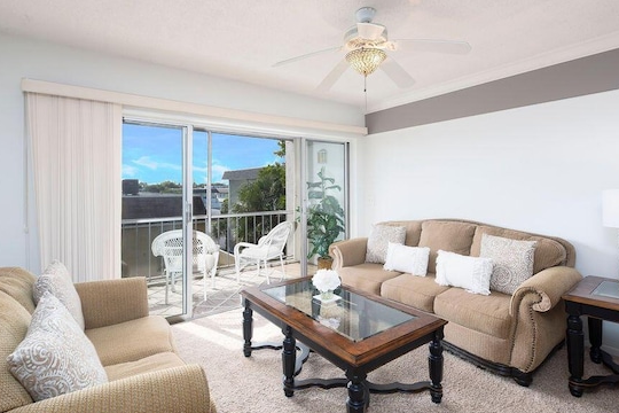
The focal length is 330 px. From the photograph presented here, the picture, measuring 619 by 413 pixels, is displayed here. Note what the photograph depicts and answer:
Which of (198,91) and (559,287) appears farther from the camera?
(198,91)

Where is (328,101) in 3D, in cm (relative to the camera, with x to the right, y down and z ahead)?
(26, -140, 431)

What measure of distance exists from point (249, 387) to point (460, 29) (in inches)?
115

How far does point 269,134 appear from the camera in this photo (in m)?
4.13

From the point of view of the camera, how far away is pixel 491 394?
207cm

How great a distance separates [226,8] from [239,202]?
3.38 m

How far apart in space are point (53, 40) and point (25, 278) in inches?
74.7

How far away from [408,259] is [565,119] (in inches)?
72.6

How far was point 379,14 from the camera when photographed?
214 centimetres

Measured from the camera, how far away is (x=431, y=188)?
151 inches

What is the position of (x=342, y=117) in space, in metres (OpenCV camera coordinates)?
(0.45, -1.23, 4.46)

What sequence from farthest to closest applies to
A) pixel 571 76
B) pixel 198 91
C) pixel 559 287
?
pixel 198 91 > pixel 571 76 > pixel 559 287

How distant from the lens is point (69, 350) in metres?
1.23

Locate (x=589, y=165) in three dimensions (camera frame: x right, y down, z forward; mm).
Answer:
(2318, -338, 2610)

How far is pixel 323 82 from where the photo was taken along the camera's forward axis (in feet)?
8.01

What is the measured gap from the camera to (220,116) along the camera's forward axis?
3.37 metres

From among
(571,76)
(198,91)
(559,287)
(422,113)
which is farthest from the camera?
(422,113)

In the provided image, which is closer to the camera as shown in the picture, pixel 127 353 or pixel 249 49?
pixel 127 353

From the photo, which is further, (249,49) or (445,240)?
(445,240)

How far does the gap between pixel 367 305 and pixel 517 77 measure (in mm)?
2598

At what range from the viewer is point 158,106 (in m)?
3.04

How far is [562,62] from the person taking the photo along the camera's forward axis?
272 cm

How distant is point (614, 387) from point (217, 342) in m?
2.89
